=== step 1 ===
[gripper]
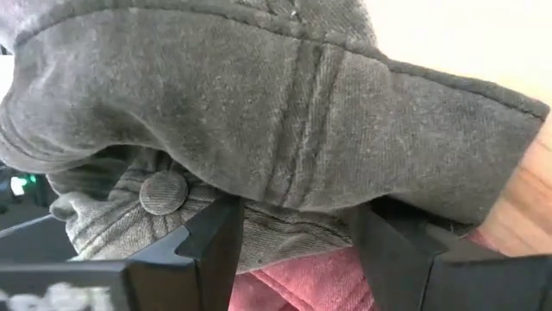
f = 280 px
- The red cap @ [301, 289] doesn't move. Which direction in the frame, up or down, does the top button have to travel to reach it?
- Down.
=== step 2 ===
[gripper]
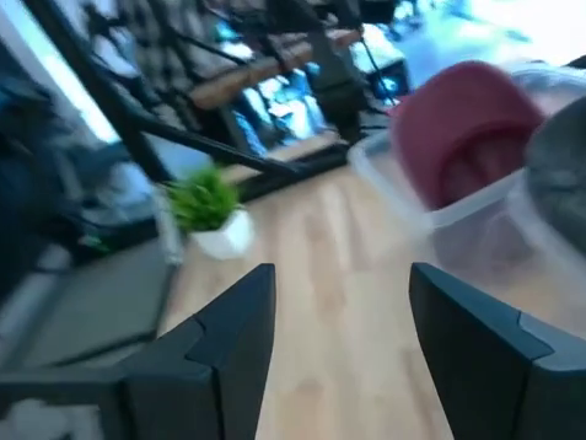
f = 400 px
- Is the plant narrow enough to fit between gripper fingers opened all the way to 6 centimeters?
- No.
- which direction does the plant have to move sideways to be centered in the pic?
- Right.
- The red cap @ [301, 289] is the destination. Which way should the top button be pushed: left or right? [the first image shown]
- Right.
